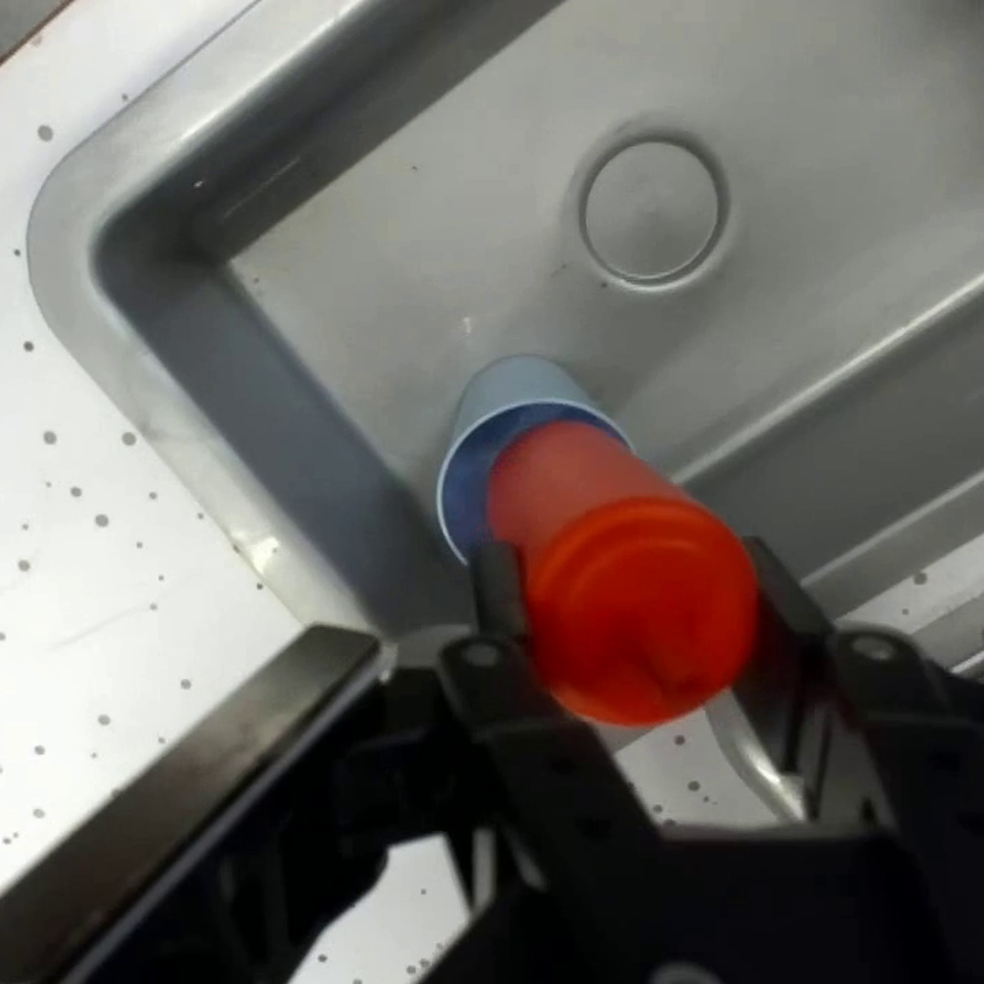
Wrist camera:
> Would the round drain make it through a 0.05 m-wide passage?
yes
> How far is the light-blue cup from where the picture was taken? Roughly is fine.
The light-blue cup has a depth from the camera of 0.23 m.
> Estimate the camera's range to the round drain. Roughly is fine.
The distance between the lens and the round drain is 0.27 m.
